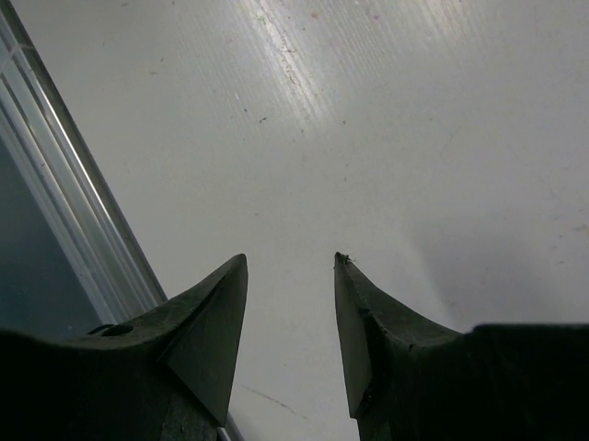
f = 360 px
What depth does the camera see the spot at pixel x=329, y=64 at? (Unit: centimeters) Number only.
24.5

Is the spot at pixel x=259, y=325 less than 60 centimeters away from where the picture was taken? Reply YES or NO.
YES

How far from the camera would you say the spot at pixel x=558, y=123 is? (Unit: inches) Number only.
8.1

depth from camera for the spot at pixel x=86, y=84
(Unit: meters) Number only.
0.329

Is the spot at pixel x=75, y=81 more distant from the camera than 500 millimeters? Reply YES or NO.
NO

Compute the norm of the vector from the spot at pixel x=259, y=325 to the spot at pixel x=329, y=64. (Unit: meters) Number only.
0.223

